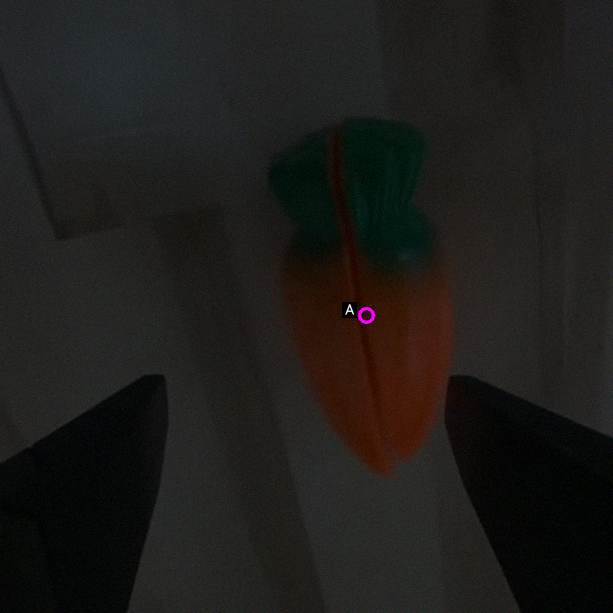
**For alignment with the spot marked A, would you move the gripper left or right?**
Right

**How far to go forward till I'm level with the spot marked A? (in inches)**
Approx. 0.7 inches

